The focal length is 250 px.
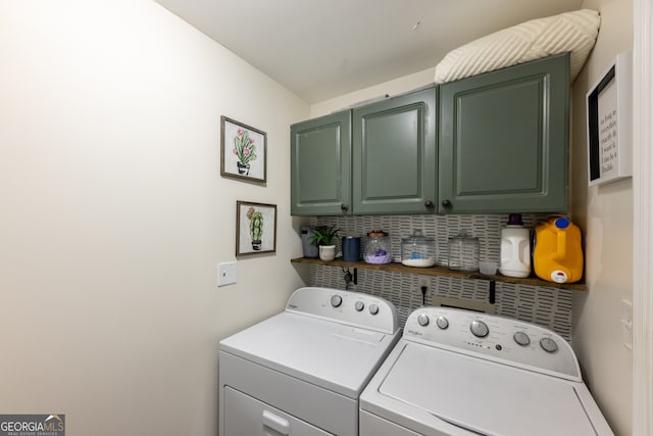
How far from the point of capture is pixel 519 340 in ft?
3.57

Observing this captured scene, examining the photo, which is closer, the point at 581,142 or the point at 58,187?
the point at 58,187

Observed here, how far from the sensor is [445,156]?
3.93ft

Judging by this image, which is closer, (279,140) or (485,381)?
(485,381)

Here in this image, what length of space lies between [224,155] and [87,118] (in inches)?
21.6

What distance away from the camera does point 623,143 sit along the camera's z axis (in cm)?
67

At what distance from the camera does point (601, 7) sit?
90 centimetres

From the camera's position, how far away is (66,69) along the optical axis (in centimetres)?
88

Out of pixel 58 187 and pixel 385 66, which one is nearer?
pixel 58 187

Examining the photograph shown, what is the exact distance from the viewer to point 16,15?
782mm

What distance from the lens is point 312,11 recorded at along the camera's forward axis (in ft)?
3.73

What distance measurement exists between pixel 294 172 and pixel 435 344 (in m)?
1.29

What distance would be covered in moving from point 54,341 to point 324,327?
3.68 feet

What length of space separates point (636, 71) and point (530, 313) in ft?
3.72

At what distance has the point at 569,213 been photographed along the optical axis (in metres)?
1.19

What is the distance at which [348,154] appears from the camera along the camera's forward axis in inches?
58.8

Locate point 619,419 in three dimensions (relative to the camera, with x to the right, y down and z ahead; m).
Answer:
(0.85, 0.58, 0.73)

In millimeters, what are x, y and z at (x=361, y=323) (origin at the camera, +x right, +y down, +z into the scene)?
(201, 599, 1453)

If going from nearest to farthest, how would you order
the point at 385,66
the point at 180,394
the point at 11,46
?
the point at 11,46
the point at 180,394
the point at 385,66

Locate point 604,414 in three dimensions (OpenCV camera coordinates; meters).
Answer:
(0.91, 0.64, 0.83)

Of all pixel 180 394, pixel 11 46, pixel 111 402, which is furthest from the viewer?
pixel 180 394

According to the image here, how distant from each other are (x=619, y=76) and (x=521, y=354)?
3.39 ft

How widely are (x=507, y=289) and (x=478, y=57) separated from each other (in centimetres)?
114
